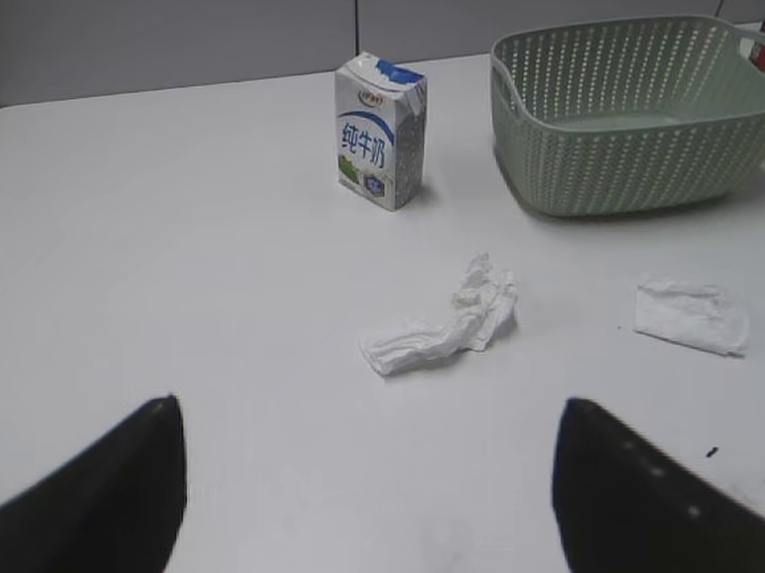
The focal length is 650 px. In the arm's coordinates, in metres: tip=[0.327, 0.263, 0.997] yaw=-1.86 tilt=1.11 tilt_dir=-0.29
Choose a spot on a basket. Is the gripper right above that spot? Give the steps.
Basket: pixel (631, 174)
Where the gripper would land: below the picture
Error right in the picture ≈ 0.196 m
Error up in the picture ≈ 0.315 m
Picture right, in the arm's axes = (cos(yaw), sin(yaw)) = (cos(-1.86), sin(-1.86)) = (-0.285, -0.958)
Picture up, in the arm's axes = (-sin(yaw), cos(yaw)) = (0.958, -0.285)
Move = error right · picture right + error up · picture up = 0.196 · (-0.285, -0.958) + 0.315 · (0.958, -0.285) = (0.246, -0.278) m
Target = tip + move = (0.327, 0.263) + (0.246, -0.278) = (0.573, -0.015) m
Length of the move = √(0.246² + (-0.278)²) = 0.371 m
Lined up (within 0.02 m)? 0.371 ≥ 0.02, so no
